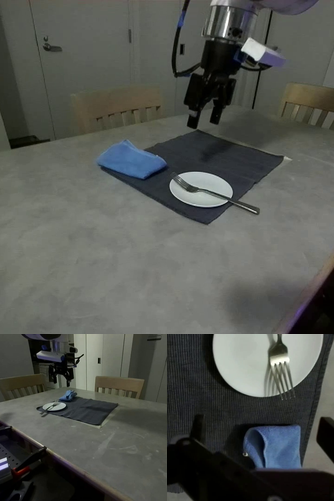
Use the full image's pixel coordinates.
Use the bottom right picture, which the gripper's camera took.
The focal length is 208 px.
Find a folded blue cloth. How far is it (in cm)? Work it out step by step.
Location: (284, 447)
Endpoints: (242, 448), (299, 447)
Span in the image = sqrt((299 - 242)^2 + (448 - 447)^2) = 57 px
Physical span: about 8.8 cm
Distance = focal length * physical span / span in the image = 208 * 8.8 / 57 = 32.1 cm
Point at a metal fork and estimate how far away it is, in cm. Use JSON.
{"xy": [279, 350], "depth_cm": 26.1}
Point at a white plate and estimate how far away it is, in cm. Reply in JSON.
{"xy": [241, 347], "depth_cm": 26.0}
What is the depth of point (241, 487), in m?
0.075
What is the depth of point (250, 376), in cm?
27.7
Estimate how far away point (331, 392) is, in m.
0.310
